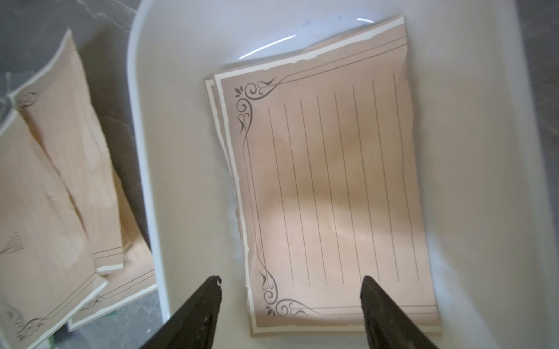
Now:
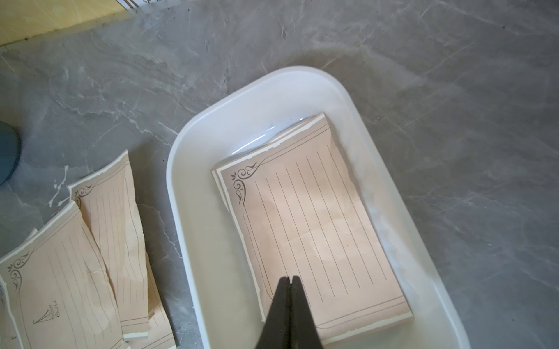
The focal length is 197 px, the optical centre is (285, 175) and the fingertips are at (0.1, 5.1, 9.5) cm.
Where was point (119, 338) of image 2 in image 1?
[92, 272]
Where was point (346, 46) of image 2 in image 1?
out of view
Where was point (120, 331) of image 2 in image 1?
[93, 264]
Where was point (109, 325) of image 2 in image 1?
[80, 258]
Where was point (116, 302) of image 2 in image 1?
[86, 233]
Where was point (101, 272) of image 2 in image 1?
[64, 198]
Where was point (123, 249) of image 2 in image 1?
[84, 168]
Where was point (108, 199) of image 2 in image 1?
[59, 108]
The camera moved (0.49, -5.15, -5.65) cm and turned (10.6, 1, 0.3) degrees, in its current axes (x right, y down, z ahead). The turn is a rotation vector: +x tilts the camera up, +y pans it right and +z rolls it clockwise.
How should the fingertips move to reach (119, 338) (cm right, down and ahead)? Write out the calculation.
Match in image 1: (92, 272)
Lens distortion: small
Without the rotation = (92, 272) rotated by (-10.6, -1, -0.3) degrees = (61, 326)
Shift in x = 61 - 119 = -58 px
Pixels from centre = 61 - 285 = -224 px
Depth = (focal length * move right - pixels from centre * move ahead) / shift = (197 * 0.49 - (-224) * (-5.65)) / (-58) = (96.53 - 1265.6) / (-58) = -1169.07 / (-58) = 20.2 cm
Right of the camera: about -17.2 cm
Down from the camera: about 15.6 cm
Offset = (right, down, depth) - fingertips = (-17.2, 15.6, 20.2) - (0.1, 5.1, 9.5) = (-17.3, 10.5, 10.7) cm
Would the fingertips close on that exact spot? no
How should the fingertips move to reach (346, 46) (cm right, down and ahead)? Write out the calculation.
Match in image 1: out of view, so can't triangulate
Depth: about 22.7 cm
Right of the camera: about 7.1 cm
Down from the camera: about -13.9 cm
Offset = (right, down, depth) - fingertips = (7.1, -13.9, 22.7) - (0.1, 5.1, 9.5) = (7.0, -19.0, 13.2) cm
Would the fingertips close on that exact spot? no
